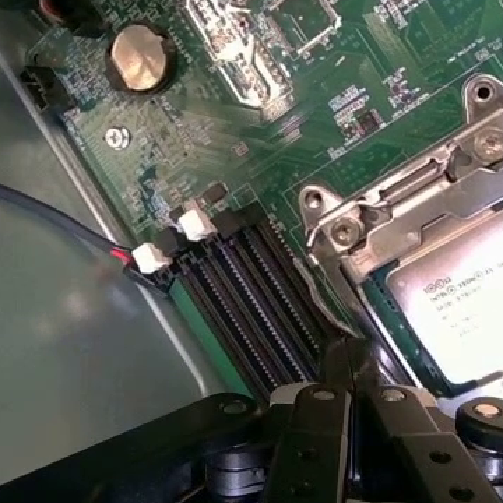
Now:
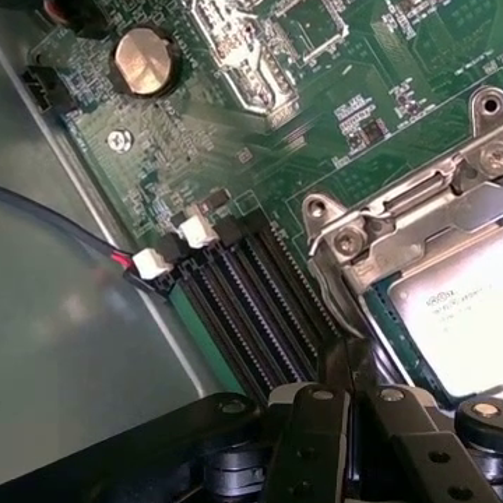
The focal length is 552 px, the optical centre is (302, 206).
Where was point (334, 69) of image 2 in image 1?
[328, 60]
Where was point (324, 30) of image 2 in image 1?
[317, 22]
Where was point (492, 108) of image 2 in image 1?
[485, 95]
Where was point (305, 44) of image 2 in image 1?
[298, 36]
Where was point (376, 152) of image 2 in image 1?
[371, 142]
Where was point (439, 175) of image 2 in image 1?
[434, 162]
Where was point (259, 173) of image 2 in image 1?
[255, 167]
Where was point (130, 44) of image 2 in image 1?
[125, 40]
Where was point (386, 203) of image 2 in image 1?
[382, 192]
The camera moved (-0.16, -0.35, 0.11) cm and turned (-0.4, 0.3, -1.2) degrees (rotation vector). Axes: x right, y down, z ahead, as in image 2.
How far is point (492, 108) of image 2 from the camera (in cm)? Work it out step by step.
Match in image 1: (485, 95)
Lens distortion: small
Corrected for the turn = (485, 95) rotated by (0.4, -0.3, 1.2) degrees = (484, 95)
Disparity in y = 95 − 108 = -13 px
Pixels from centre = 95 − 206 = -111 px
Depth = (focal length × move down − pixels from centre × move ahead) ÷ disparity = (552 × (-0.35) − (-111) × 0.11) ÷ (-13) = (-193.2 − (-12.21)) ÷ (-13) = -180.99 ÷ (-13) = 13.9 cm
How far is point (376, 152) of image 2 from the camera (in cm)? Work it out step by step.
Match in image 1: (371, 142)
Lens distortion: small
Corrected for the turn = (371, 142) rotated by (0.4, -0.3, 1.2) degrees = (369, 140)
Disparity in y = 140 − 152 = -12 px
Pixels from centre = 140 − 206 = -66 px
Depth = (focal length × move down − pixels from centre × move ahead) ÷ disparity = (552 × (-0.35) − (-66) × 0.11) ÷ (-12) = (-193.2 − (-7.26)) ÷ (-12) = -185.94 ÷ (-12) = 15.5 cm
